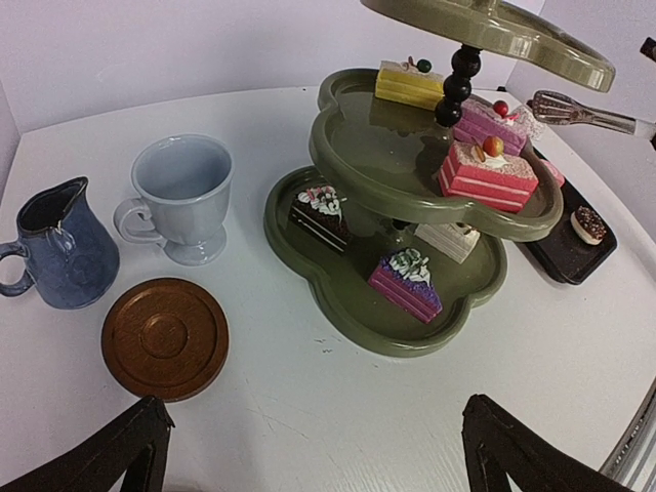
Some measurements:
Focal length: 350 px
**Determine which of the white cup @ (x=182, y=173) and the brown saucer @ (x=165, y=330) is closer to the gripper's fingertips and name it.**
the brown saucer

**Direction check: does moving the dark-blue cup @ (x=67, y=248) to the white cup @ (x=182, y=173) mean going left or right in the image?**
right

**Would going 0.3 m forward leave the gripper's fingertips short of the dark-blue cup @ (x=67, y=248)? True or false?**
false

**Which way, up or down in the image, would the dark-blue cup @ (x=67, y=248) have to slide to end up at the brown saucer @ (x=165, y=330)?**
down

